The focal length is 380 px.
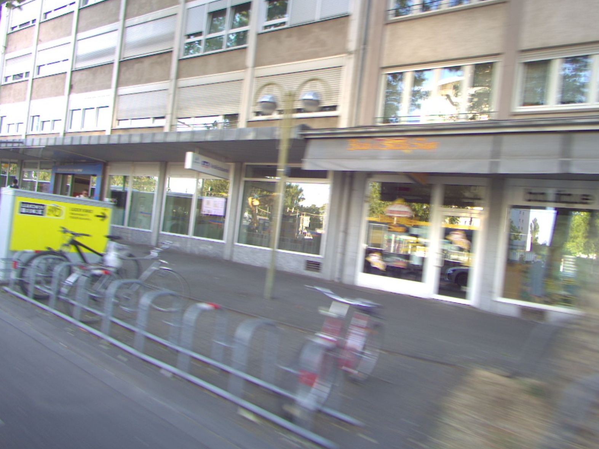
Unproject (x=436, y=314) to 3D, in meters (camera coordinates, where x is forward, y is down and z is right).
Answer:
(7.25, 1.73, 2.74)

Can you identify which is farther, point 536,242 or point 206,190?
point 206,190

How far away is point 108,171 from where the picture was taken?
16.4 metres

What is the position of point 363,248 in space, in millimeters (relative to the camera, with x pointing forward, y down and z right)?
(9858, 613, 1703)

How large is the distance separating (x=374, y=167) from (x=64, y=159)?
593 inches

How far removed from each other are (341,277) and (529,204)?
4.81 metres

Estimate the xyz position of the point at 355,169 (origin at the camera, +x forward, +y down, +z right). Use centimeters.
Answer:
(760, -107, 114)

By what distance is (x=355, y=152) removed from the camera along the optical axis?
7672 mm

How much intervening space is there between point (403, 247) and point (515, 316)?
2869mm

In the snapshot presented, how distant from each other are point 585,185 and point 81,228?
10.1 meters

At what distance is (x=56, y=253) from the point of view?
19.4 ft

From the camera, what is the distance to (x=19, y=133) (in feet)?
69.0

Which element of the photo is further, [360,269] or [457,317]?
[360,269]

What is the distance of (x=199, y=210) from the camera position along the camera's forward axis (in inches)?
547

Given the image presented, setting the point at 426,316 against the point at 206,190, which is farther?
the point at 206,190

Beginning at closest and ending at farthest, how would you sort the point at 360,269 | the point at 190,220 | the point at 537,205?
1. the point at 537,205
2. the point at 360,269
3. the point at 190,220

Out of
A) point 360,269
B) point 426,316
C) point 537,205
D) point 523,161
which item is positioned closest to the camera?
point 523,161

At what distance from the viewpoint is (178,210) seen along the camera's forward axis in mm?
14531

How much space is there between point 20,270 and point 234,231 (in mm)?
6935

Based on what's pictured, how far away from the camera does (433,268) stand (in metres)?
8.82

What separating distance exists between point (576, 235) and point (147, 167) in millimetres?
14101

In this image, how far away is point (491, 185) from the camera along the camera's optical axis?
26.9 feet

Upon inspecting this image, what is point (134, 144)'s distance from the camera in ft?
38.3
